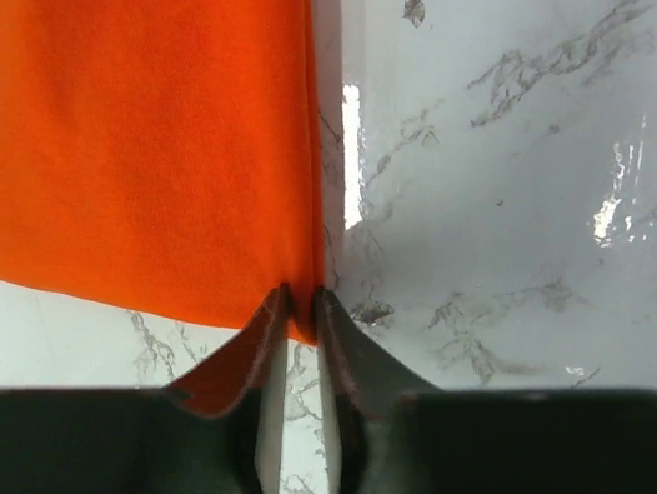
**Question:** Need to know the nearer one: point (191, 101) or point (309, 364). Reply in plain English.
**Answer:** Should be point (191, 101).

**Question:** How far does the camera sit from point (401, 23)? Reply in plain English.
**Answer:** Looks like 11.6 cm.

**Question:** Please tell me the depth of point (508, 329) as seen from the camera. Reply in plain English.
**Answer:** Estimated at 13.3 cm.

**Question:** If you stretched a string from point (309, 364) straight to point (191, 101), how long would it be? Reply in plain English.
**Answer:** Roughly 9.2 cm.

**Question:** If I'm looking through this camera, how far away is point (426, 161)? Reply in plain English.
**Answer:** Somewhere near 12.6 cm.

**Question:** What's the camera depth reading for point (603, 325)? Reply in plain English.
**Answer:** Depth: 12.3 cm.

